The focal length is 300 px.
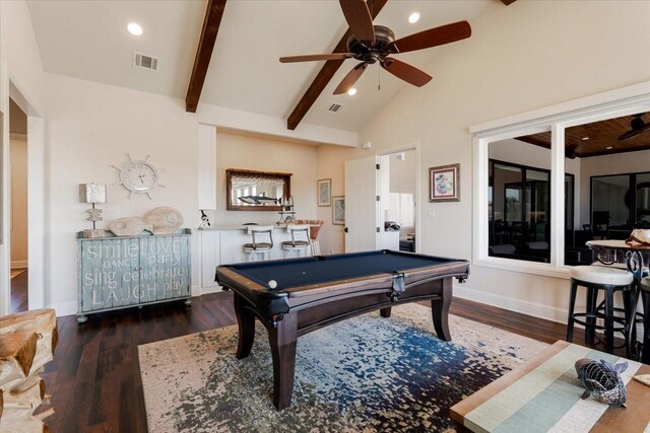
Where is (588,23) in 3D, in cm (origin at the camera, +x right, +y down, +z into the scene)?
(284, -208, 325)

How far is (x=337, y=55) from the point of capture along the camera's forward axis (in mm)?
2752

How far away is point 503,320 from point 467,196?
5.67 ft

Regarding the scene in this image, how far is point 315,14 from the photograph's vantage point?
152 inches

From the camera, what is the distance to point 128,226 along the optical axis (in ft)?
13.0

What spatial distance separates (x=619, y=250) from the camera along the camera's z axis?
9.05 ft

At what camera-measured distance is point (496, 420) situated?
1254mm

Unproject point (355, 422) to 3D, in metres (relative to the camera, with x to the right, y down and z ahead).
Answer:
(0.19, 1.28, 1.86)

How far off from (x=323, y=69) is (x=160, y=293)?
3.97 m

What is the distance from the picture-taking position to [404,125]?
209 inches

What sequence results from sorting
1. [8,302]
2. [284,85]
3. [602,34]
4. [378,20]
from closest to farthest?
1. [8,302]
2. [602,34]
3. [378,20]
4. [284,85]

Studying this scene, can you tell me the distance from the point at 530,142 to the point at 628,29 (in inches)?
88.3

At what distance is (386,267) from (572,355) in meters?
1.40

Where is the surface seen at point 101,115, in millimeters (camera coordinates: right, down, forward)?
(-3108, -1409, 4176)

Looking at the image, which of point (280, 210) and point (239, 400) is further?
point (280, 210)

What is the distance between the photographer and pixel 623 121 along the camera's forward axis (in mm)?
3779

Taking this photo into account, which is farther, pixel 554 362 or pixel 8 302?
pixel 8 302

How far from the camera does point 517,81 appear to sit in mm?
3836

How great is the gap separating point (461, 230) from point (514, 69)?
2223mm

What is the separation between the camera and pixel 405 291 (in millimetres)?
2703

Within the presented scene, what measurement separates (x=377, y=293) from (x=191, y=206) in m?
3.59

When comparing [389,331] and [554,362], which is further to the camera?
[389,331]

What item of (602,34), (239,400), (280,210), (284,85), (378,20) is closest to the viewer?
(239,400)
